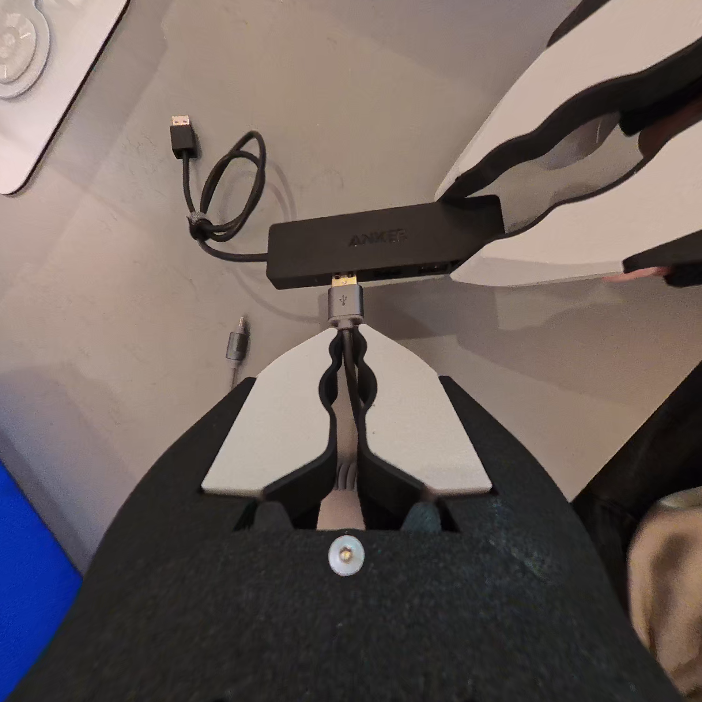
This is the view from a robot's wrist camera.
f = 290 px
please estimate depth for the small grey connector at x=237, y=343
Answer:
Approximately 20.2 cm.
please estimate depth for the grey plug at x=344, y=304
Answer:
Approximately 12.8 cm.
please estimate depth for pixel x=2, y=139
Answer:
Approximately 27.3 cm.
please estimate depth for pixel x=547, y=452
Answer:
Approximately 16.5 cm.
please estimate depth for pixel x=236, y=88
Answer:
Approximately 22.3 cm.
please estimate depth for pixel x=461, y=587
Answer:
Approximately 4.5 cm.
